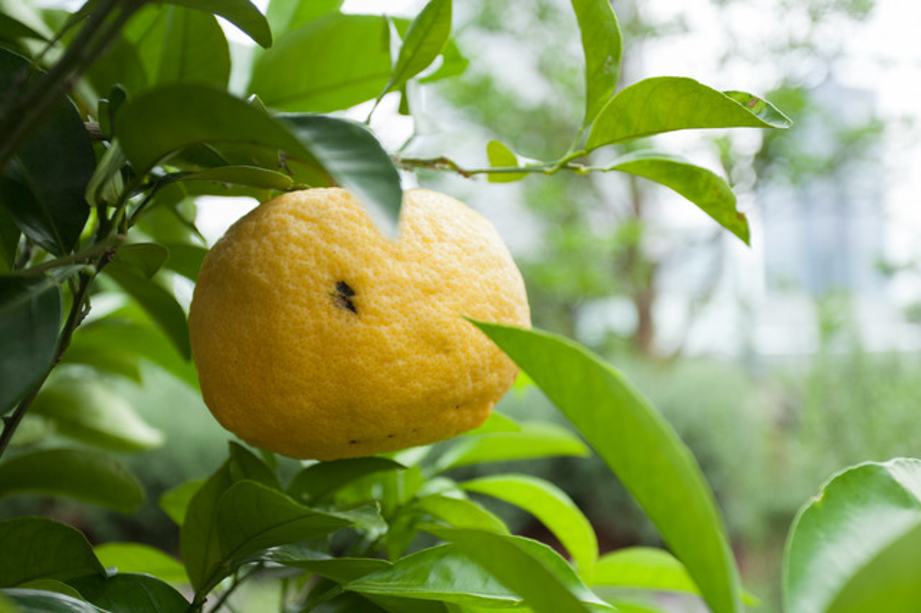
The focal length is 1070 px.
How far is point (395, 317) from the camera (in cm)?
31.5
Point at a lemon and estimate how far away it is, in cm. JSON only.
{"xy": [353, 324], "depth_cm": 31.2}
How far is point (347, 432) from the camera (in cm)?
32.1
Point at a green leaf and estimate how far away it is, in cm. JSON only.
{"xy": [678, 111], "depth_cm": 33.1}
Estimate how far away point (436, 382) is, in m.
0.321
